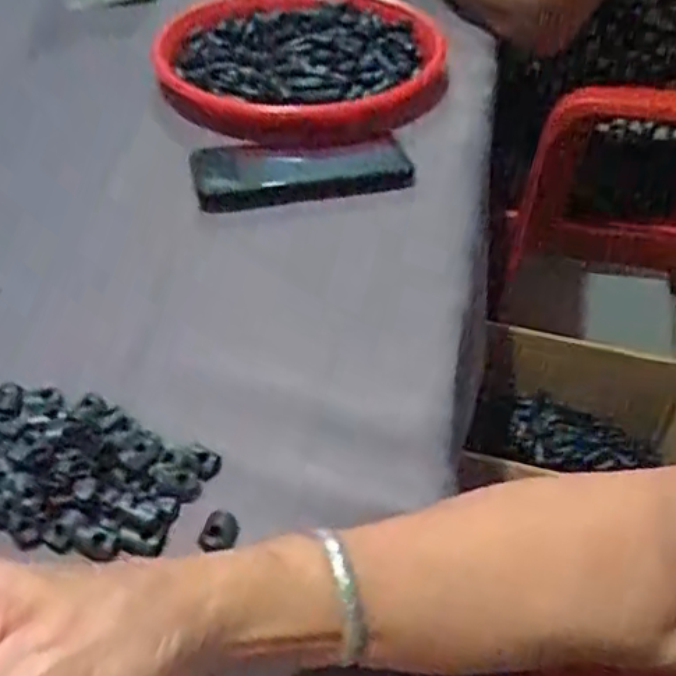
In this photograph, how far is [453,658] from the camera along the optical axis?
12.79 inches

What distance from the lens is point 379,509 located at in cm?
40.9

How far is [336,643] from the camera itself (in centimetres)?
30.5

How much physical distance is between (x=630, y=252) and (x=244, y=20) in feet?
1.868

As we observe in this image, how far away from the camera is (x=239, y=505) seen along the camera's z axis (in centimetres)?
41.5

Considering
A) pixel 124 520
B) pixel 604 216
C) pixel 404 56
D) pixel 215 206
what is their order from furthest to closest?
pixel 604 216, pixel 404 56, pixel 215 206, pixel 124 520

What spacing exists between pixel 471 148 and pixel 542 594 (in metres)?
0.431

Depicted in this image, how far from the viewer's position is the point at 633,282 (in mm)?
1482

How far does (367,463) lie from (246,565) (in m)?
0.142

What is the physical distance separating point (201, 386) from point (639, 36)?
62.0 centimetres

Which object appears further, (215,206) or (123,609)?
(215,206)

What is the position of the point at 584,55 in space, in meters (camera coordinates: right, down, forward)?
(0.279, -0.320, 0.934)

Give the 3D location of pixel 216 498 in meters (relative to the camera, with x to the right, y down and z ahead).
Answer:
(-0.063, 0.084, 0.418)

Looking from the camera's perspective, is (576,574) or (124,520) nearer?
(576,574)

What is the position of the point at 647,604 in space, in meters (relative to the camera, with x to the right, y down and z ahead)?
(0.125, 0.108, 0.327)

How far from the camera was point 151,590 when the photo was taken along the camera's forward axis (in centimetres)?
26.7

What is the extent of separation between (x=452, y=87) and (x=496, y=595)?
49.8 centimetres

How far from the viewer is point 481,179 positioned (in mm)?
653

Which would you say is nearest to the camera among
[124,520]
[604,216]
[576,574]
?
[576,574]

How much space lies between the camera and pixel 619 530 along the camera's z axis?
0.334 meters

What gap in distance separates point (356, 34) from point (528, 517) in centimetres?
51.3

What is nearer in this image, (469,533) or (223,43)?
(469,533)

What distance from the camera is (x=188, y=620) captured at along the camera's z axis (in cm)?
27.4
